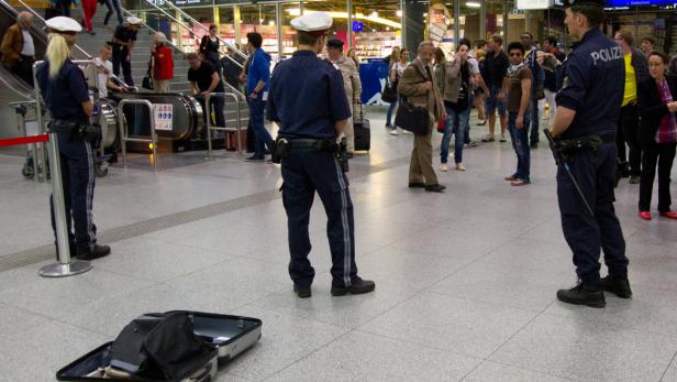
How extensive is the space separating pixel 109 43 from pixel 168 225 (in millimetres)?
7318

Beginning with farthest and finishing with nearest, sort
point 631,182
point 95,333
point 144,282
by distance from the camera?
point 631,182 > point 144,282 > point 95,333

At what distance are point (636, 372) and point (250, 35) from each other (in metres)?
7.48

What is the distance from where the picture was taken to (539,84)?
968 cm

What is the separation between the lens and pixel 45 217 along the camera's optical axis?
697cm

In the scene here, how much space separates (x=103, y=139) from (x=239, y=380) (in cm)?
729

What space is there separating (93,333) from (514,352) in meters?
2.27

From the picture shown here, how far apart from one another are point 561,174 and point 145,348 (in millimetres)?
2520

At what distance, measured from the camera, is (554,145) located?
4.22 meters

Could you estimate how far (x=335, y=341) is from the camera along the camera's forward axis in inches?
150

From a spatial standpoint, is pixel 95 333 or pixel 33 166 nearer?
pixel 95 333

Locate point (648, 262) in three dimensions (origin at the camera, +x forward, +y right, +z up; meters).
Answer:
(5.11, 2.19, -0.50)

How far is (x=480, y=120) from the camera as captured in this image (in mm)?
14570

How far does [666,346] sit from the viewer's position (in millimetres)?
3656

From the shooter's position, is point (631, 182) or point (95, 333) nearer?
point (95, 333)

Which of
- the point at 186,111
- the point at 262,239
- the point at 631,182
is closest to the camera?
the point at 262,239

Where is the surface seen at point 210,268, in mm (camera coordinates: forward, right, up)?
(5195, -920, -553)

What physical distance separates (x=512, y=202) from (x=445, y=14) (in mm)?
12569

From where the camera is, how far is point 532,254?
5344mm

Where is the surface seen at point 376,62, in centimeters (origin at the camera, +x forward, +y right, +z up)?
(1814, 95, 323)

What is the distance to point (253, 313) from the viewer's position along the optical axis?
14.0 ft

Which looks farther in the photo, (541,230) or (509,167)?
(509,167)

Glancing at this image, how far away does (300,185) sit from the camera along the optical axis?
4.34 meters
